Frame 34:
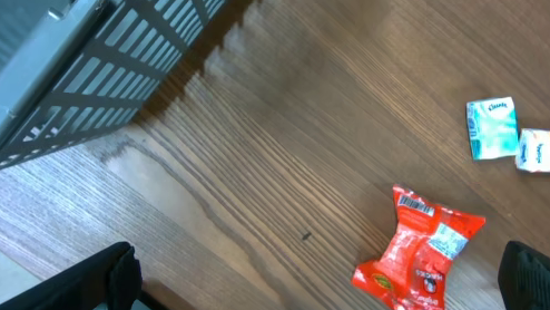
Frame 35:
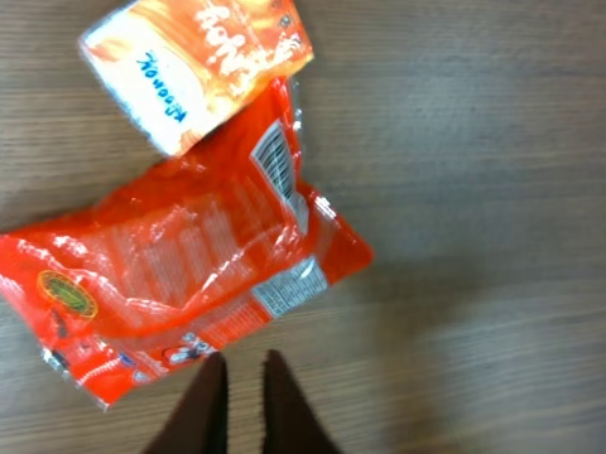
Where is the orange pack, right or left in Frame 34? right
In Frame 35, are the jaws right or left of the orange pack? right
